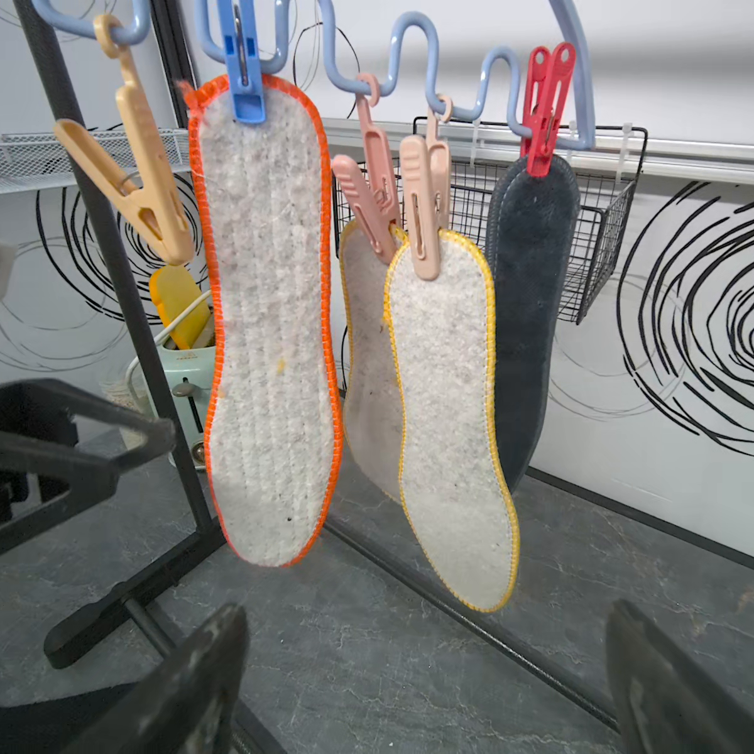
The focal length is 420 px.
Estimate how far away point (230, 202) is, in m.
0.188
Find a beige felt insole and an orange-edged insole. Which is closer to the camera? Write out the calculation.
Beige felt insole: at (459, 509), depth ~ 24.9 cm
Orange-edged insole: at (262, 168), depth ~ 18.5 cm
Compare the depths: 18.5 < 24.9
Closer: orange-edged insole
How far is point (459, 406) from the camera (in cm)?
23.1
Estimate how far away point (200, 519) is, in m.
0.481
